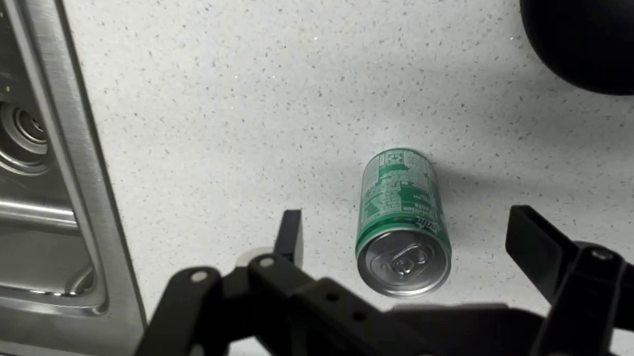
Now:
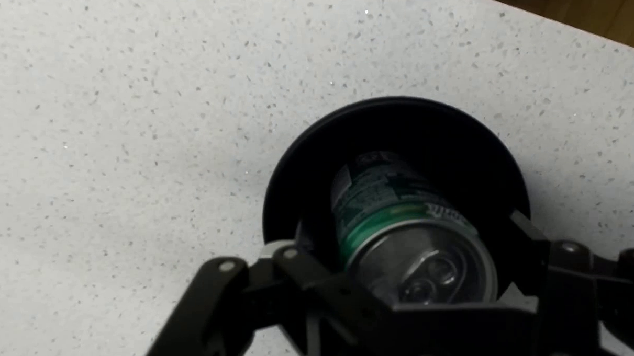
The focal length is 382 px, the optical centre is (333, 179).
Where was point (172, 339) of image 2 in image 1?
on the gripper
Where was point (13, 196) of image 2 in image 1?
[232, 55]
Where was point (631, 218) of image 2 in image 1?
out of view
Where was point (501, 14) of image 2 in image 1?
out of view
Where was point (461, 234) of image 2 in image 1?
moved
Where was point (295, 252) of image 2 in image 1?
on the gripper
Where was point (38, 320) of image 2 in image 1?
[267, 170]
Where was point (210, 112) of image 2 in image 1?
out of view
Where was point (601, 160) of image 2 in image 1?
out of view
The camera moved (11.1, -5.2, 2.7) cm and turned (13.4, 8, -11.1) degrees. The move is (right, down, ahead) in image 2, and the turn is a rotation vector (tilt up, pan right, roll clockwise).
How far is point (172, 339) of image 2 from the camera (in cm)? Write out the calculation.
Match in image 1: it moves with the camera, so can't triangulate
Depth ≈ 8.4 cm
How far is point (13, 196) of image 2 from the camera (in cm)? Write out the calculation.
Match in image 1: (232, 55)
Lens distortion: small
Corrected for the turn = (232, 55) rotated by (-13.4, -8, 11.1) degrees = (197, 123)
Disparity in x = 197 − 13 = 184 px
Pixels from centre = 197 − 333 = -136 px
Depth = (focal length × move right − pixels from centre × move ahead) ÷ disparity = (382 × 11.1 − (-136) × 2.7) ÷ 184 = (4240.2 − (-367.2)) ÷ 184 = 4607.4 ÷ 184 = 25.0 cm
